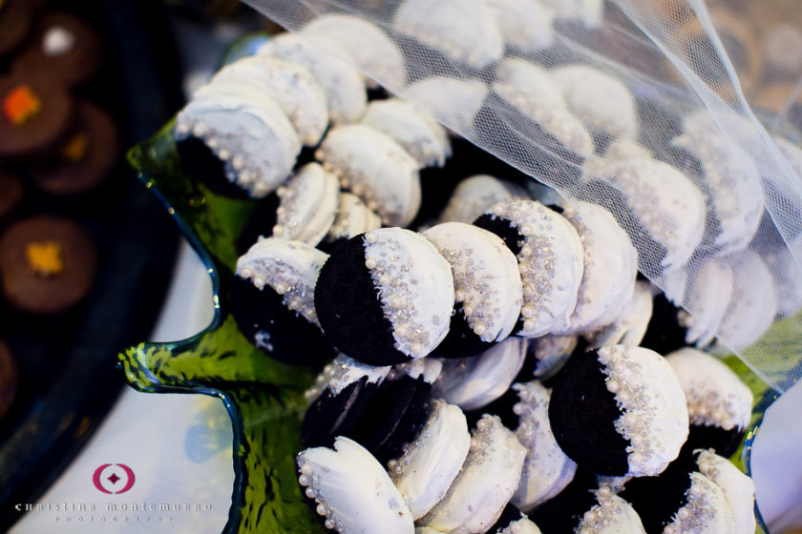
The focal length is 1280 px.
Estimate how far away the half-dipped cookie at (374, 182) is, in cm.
47.5
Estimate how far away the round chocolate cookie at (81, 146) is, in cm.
60.2
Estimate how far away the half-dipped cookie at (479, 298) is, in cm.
43.1
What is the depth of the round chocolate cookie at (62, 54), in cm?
61.5
